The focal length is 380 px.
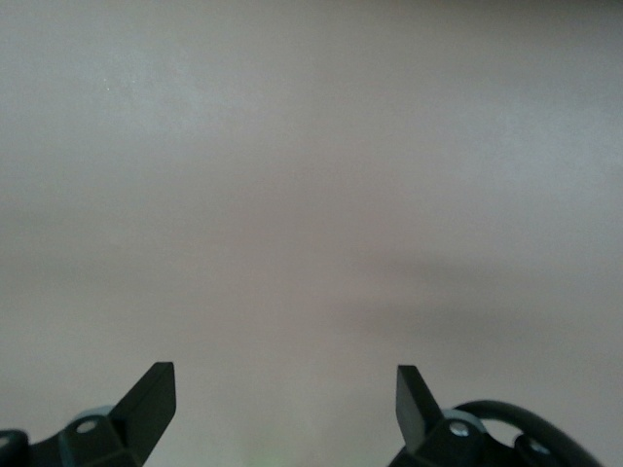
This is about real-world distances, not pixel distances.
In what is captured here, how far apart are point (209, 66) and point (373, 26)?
242mm

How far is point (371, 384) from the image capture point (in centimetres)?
63.3

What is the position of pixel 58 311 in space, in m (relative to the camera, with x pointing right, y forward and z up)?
(-0.418, 0.612, -0.126)

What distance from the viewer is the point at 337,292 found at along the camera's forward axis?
60.3 centimetres

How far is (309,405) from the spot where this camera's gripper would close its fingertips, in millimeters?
531

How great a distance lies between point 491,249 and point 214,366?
48.7cm

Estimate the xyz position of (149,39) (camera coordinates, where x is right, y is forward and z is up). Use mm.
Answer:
(-235, 534, 280)

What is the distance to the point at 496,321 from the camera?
608mm

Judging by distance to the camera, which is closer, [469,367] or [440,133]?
[440,133]

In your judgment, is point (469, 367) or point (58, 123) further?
point (469, 367)

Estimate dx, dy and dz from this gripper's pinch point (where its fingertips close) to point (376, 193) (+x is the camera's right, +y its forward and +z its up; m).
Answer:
(0.106, 0.411, 0.124)

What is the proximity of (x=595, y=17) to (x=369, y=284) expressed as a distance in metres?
0.497

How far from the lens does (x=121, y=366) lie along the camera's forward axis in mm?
631

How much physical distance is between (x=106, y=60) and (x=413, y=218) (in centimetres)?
50.7

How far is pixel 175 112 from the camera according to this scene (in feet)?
1.817

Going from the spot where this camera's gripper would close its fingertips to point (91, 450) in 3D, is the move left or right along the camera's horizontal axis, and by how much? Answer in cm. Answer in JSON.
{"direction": "left", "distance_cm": 4.7}

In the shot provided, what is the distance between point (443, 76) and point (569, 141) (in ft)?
0.704

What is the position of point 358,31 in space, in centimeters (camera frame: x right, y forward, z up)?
(6.4, 53.5, 29.1)

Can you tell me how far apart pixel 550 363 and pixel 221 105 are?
2.195 feet

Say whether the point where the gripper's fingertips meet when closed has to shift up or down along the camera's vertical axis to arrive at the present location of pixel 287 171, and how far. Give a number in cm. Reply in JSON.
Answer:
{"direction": "up", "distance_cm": 15.5}

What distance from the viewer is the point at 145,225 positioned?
1.918 feet

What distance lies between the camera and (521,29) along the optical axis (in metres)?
0.529

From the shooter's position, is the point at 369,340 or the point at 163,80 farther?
the point at 369,340

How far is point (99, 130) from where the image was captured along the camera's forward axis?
21.93 inches

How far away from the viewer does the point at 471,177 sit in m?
0.568
